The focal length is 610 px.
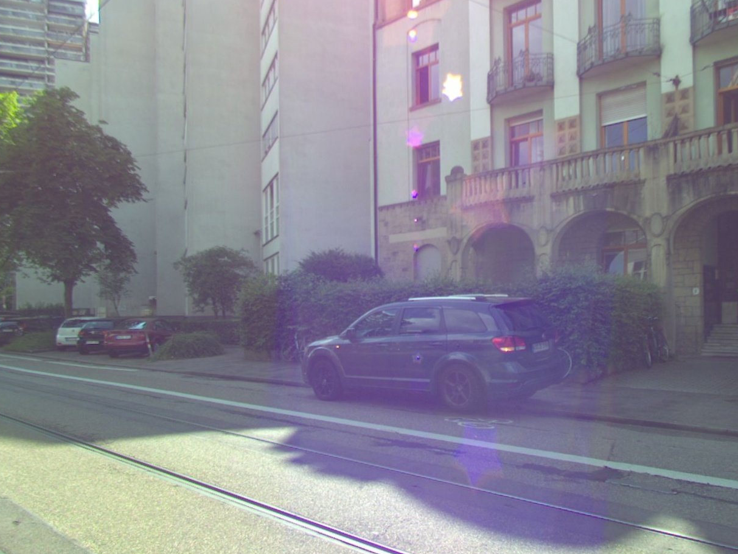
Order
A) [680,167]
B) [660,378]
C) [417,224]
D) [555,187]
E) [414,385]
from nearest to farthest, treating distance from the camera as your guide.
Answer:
[414,385] < [660,378] < [680,167] < [555,187] < [417,224]

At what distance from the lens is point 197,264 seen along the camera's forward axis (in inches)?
1206

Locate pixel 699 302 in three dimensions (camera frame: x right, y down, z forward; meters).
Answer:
(8.33, 0.62, 14.71)

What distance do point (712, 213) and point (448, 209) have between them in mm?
7307

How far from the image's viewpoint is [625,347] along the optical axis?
12.3 meters

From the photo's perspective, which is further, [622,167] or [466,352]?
[622,167]

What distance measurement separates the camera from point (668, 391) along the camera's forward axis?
9.95m

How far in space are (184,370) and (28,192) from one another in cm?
1879

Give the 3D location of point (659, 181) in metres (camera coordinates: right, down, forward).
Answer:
(6.92, -2.20, 14.08)

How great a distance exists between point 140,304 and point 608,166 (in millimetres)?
38302

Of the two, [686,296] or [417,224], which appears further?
[417,224]

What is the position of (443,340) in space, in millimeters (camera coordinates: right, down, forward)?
(1094, 894, 8779)

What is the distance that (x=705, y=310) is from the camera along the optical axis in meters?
14.8

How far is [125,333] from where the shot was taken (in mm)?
22123

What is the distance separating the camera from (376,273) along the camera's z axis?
19038mm

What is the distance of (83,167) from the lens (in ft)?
94.1

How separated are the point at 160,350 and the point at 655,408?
678 inches

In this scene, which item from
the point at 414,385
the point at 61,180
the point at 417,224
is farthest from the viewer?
the point at 61,180

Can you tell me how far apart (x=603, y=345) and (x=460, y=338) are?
4.27 meters

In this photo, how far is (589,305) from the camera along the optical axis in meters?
11.1

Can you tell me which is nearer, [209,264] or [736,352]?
[736,352]

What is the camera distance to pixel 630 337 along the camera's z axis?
1231 cm

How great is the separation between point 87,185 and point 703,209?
25058mm
